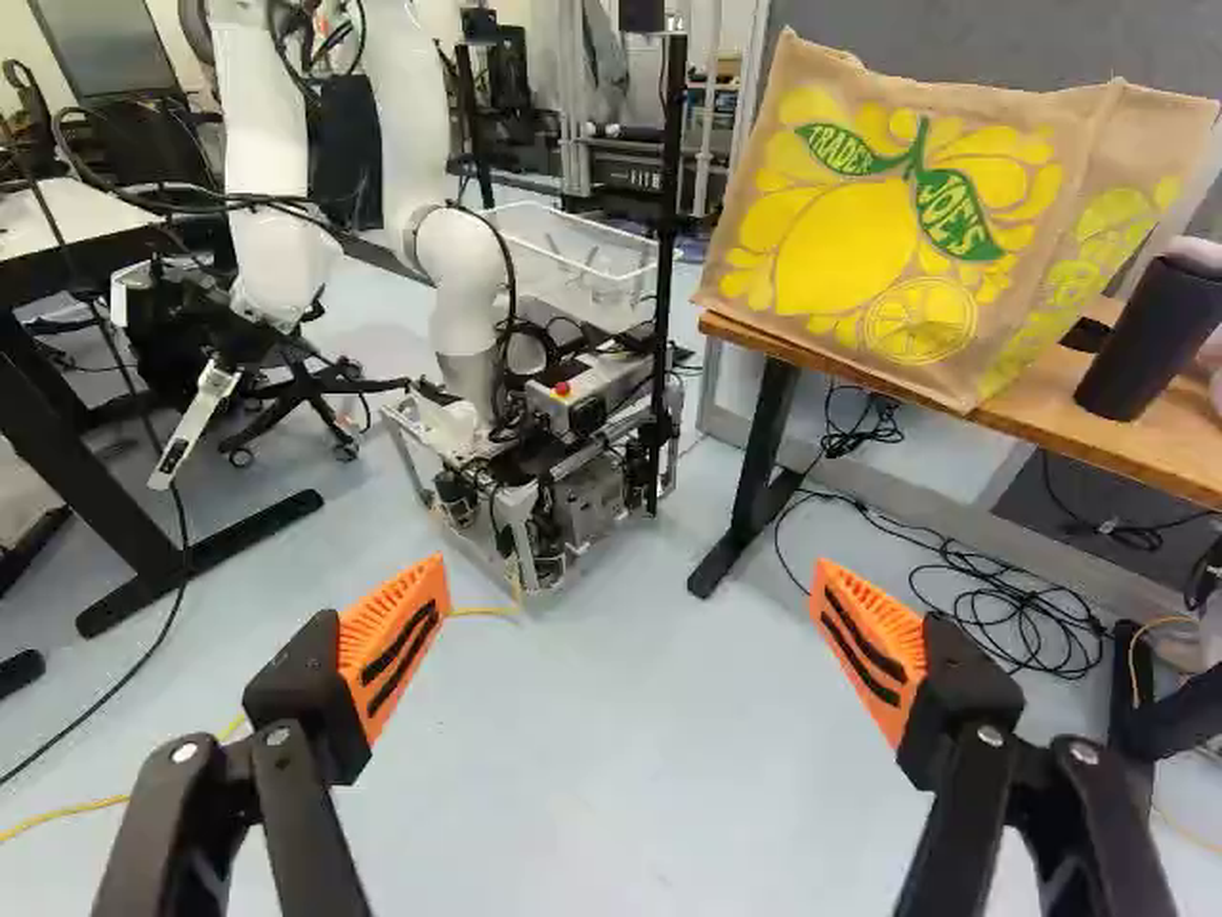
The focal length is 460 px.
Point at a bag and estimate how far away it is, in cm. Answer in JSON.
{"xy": [869, 211], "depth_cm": 57.9}
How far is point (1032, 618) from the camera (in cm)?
108.1
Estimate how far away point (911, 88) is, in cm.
51.7
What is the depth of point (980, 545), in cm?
122.6
